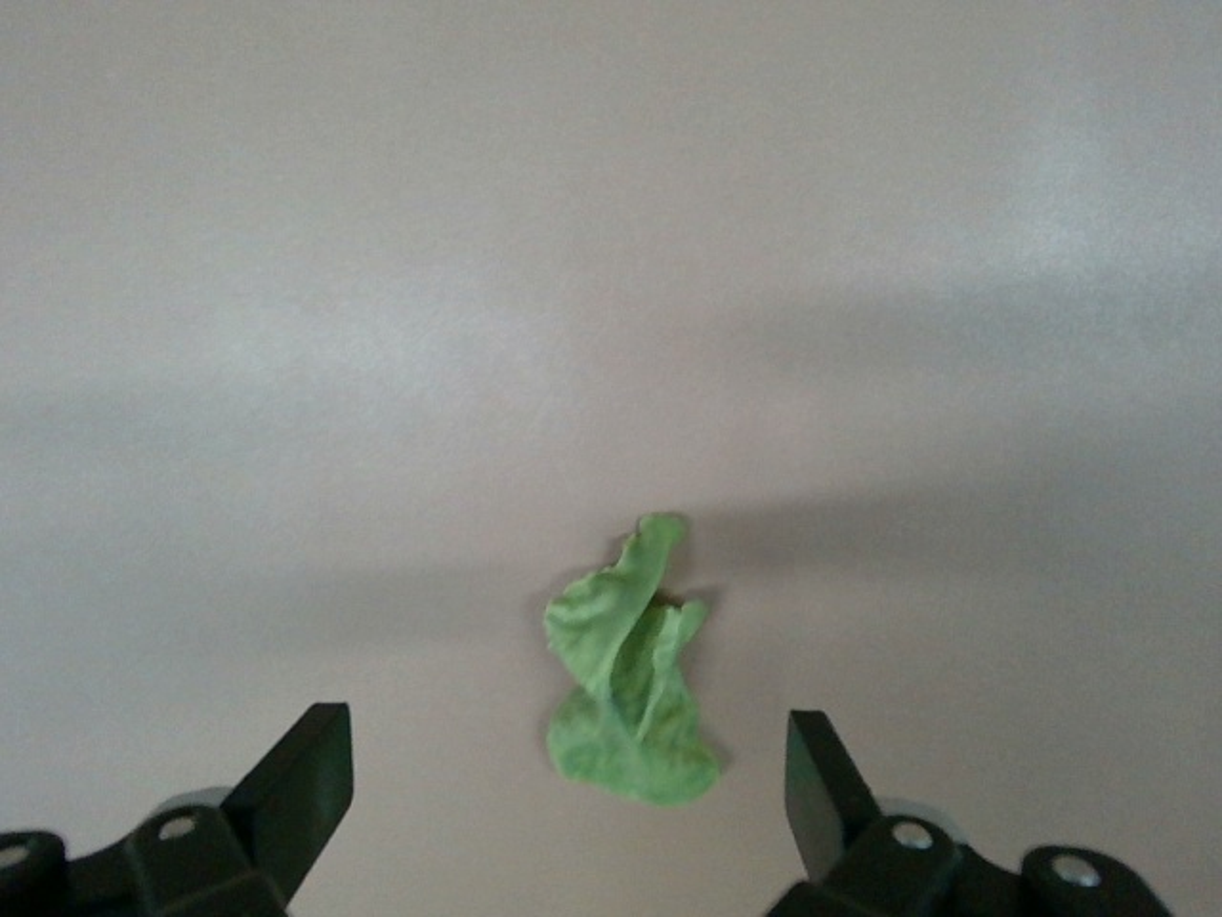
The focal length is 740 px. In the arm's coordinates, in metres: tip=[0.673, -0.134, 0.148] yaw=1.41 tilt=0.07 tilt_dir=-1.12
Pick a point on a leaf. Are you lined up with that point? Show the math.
Leaf: pixel (629, 667)
Spot straight below the gripper: (611, 577)
Offset right in the image ≈ 0.007 m
Offset up in the image ≈ -0.035 m
Image right, in the arm's axes = (cos(yaw), sin(yaw)) = (cos(1.41), sin(1.41)) = (0.160, 0.987)
Image up, in the arm's axes = (-sin(yaw), cos(yaw)) = (-0.987, 0.160)
Move = offset right × image right + offset up × image up = 0.007 × (0.160, 0.987) + (-0.035) × (-0.987, 0.160) = (0.036, 0.001) m
Goal = tip + move = (0.673, -0.134) + (0.036, 0.001) = (0.709, -0.133) m
Distance to move = √(0.036² + 0.001²) = 0.036 m
Lined up (within 0.02 m)? 0.036 ≥ 0.02, so no
